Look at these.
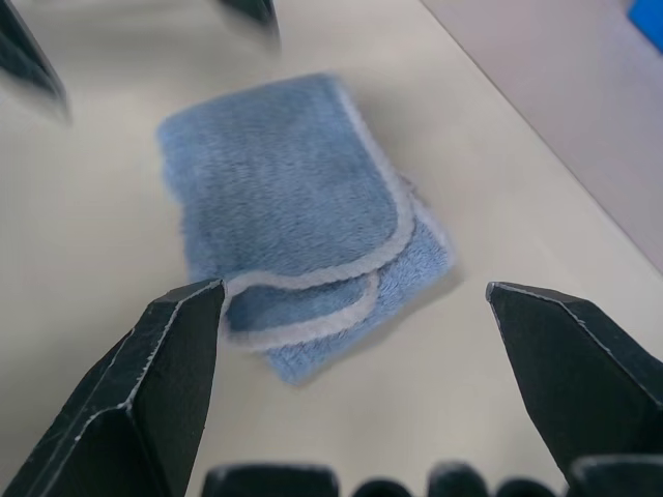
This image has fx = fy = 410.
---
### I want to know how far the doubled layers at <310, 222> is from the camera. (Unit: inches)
9.5

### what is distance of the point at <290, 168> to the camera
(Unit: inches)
10.0

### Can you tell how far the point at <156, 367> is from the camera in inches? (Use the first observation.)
2.5

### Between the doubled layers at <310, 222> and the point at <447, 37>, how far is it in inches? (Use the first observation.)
8.0

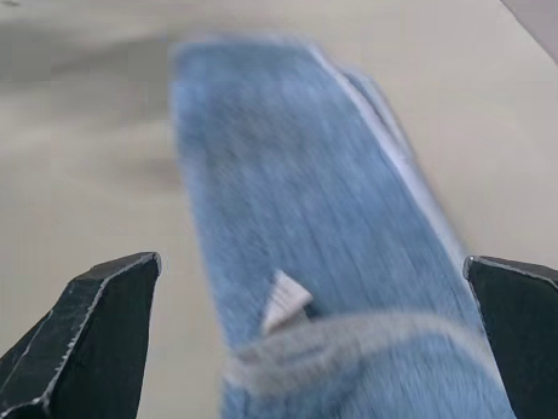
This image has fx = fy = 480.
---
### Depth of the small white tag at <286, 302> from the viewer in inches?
7.5

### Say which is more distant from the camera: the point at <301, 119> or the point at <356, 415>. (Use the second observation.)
point at <301, 119>

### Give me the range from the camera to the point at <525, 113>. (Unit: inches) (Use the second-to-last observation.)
12.2

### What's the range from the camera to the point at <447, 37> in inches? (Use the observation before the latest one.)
12.8

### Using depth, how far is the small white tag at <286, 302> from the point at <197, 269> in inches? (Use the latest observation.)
1.6

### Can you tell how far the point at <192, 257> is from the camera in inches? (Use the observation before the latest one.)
8.8

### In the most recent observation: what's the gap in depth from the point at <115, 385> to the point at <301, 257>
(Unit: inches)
5.1

